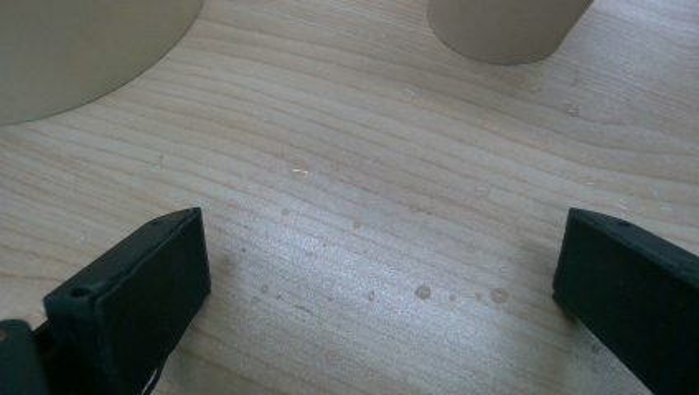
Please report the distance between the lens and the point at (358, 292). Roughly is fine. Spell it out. ninety-eight millimetres
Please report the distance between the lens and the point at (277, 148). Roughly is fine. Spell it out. one hundred seventeen millimetres
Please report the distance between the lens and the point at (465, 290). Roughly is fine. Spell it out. ninety-eight millimetres
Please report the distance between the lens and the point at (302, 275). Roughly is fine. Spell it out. one hundred millimetres
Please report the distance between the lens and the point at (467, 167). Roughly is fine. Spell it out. one hundred fourteen millimetres
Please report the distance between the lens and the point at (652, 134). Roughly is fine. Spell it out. one hundred twenty millimetres
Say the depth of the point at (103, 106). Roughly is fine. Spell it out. one hundred twenty-five millimetres
